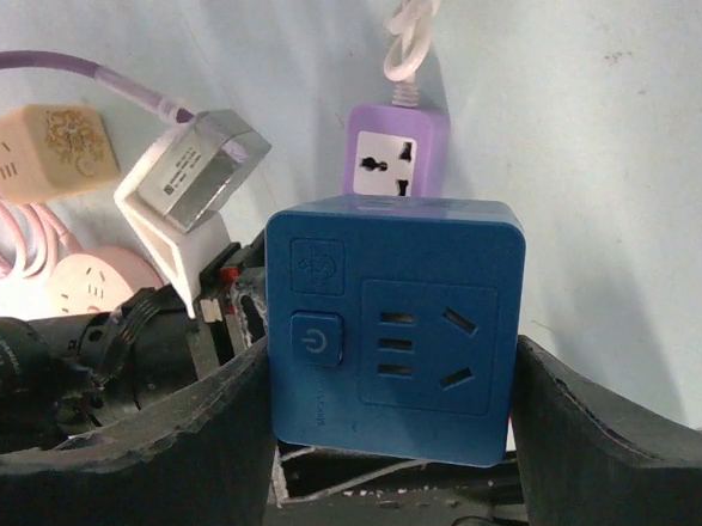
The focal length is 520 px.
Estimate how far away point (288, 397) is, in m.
0.124
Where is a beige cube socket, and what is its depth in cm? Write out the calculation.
Pixel: (44, 144)
Edges: (36, 104), (59, 198)
Size in the image = sqrt((59 - 36)**2 + (198 - 104)**2) = 97 px
Physical size ~ 6.3 cm
Distance = focal length * physical size / size in the image = 520 * 6.3 / 97 = 33.8 cm
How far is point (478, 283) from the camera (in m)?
0.108
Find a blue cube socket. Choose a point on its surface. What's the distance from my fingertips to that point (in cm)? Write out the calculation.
Where the fingertips would meet: pixel (393, 349), depth ~ 14.9 cm
Blue cube socket: pixel (394, 269), depth ~ 11.1 cm
Forward = object depth - fingertip depth = 11.1 - 14.9 = -3.8 cm
Right of the fingertips ~ 0.0 cm
Down from the fingertips ~ -2.2 cm
Total distance = sqrt(forward**2 + right**2 + down**2) = sqrt((-3.8)**2 + 0.0**2 + (-2.2)**2) = 4.4 cm
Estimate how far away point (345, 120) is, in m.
0.313
